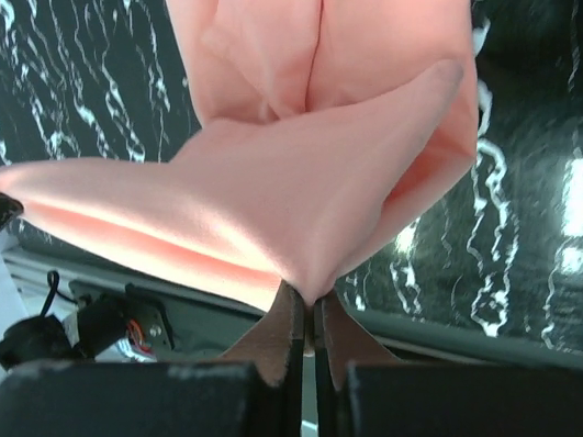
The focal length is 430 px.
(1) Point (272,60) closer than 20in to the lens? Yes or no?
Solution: Yes.
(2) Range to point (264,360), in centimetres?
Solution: Around 7.8cm.
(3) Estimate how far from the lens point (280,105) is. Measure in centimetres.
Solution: Around 30.0cm.
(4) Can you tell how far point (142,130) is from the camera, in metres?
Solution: Around 0.426m.
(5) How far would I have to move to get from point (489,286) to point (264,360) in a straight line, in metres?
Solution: Around 0.256m.
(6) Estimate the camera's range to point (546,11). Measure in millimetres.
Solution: Around 215mm.
